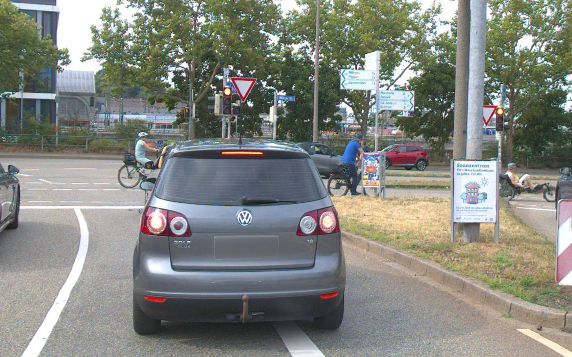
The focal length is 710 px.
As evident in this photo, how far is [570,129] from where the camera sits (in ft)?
185

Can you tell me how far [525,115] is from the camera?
51939mm

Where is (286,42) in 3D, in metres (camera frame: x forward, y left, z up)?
(46.65, -0.05, 8.54)

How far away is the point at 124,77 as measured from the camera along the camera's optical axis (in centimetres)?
4270

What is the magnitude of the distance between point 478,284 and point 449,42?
44.3 meters

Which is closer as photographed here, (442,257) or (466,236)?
(442,257)

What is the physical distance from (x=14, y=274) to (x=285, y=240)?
4.31 meters

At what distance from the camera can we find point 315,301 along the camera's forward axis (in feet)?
17.5

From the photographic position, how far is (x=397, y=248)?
31.9 ft

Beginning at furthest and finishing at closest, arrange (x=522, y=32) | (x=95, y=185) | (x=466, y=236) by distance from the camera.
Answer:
(x=522, y=32) > (x=95, y=185) > (x=466, y=236)

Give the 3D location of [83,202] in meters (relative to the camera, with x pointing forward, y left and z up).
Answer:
(17.36, 4.89, -0.54)

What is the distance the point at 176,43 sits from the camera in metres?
46.3

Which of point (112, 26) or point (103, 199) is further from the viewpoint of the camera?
point (112, 26)

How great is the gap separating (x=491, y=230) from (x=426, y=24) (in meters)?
39.6

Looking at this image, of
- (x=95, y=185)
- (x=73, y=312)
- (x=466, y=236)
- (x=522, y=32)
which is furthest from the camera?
(x=522, y=32)

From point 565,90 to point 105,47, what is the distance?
34908mm

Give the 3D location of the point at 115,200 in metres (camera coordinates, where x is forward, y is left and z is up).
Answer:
(18.10, 4.29, -0.53)

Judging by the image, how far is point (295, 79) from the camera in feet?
153

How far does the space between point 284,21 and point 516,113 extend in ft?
65.1

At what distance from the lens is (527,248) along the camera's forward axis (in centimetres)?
939

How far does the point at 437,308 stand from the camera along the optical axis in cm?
686

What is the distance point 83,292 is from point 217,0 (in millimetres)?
40493

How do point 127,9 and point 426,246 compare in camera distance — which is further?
point 127,9
